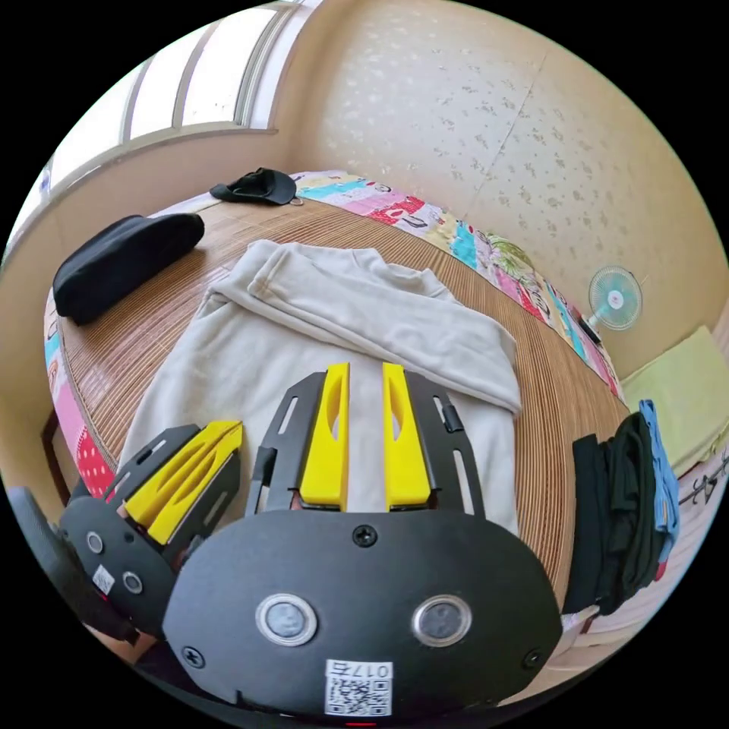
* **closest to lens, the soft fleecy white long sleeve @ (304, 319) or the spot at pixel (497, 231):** soft fleecy white long sleeve @ (304, 319)
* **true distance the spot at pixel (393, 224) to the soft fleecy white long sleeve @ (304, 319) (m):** 0.671
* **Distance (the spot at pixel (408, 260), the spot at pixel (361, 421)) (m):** 0.487
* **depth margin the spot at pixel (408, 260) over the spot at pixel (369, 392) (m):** 0.276
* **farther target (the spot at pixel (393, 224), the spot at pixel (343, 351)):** spot at pixel (393, 224)
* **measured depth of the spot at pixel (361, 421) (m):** 0.234
